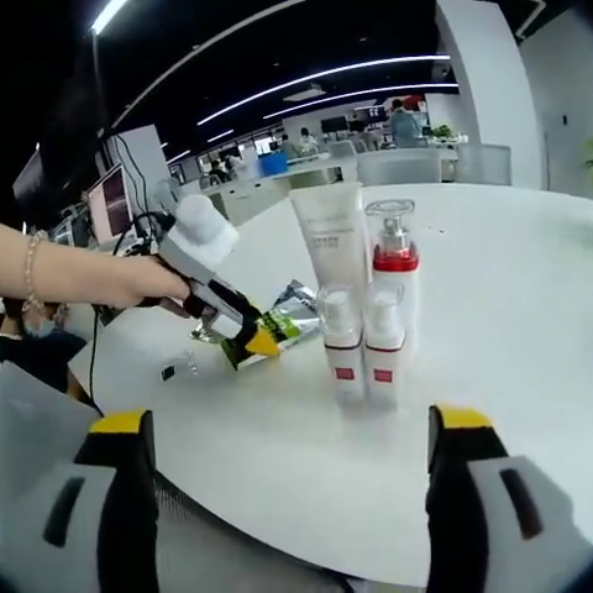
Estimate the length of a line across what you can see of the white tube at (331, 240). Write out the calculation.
True span ≈ 4.9 cm
Edge pixels: (308, 244), (366, 236)
Span in the image = √((366 - 308)² + (244 - 236)²) = 59 px
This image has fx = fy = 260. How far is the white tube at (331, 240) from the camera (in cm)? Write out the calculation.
Depth = focal length · true span / span in the image = 260 · 4.9 / 59 = 21.6 cm
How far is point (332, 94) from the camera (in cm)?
425.4
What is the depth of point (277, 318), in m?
0.35
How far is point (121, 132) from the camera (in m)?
3.13
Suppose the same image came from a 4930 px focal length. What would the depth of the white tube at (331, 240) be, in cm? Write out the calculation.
Depth = focal length · true span / span in the image = 4930 · 4.9 / 59 = 409.4 cm
